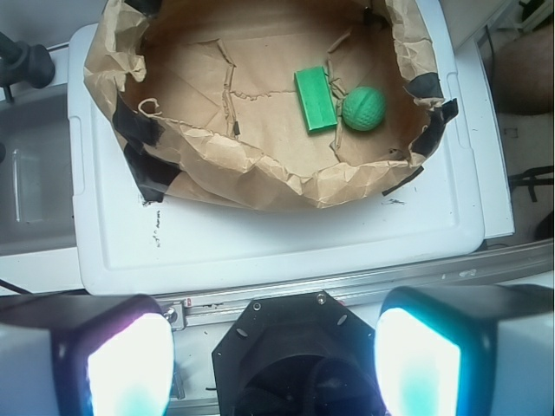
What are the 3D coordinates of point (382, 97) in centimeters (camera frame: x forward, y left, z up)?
(26.4, -11.2, 10.8)

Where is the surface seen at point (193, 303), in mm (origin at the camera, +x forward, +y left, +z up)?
(277, 68, -89)

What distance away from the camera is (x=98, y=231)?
0.922ft

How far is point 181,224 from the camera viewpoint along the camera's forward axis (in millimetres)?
282

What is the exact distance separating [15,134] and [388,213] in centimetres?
40.7

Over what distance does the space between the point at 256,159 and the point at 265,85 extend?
0.483ft

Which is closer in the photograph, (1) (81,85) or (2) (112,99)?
(2) (112,99)

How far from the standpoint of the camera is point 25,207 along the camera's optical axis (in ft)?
0.940

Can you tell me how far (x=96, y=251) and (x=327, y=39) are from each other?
12.65 inches

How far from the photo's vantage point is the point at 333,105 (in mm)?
286

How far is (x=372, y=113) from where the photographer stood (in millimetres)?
257

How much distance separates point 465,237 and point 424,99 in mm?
171

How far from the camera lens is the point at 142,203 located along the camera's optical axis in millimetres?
283

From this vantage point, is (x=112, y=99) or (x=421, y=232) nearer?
(x=112, y=99)

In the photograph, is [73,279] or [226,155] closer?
[226,155]

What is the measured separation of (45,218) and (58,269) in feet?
0.181

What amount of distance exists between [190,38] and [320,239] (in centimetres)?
24.8

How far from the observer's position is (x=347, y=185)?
18.7cm

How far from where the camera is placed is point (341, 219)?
281mm

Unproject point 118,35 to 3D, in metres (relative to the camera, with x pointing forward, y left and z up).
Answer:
(0.193, 0.103, 0.126)

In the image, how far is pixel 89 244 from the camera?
0.280 metres
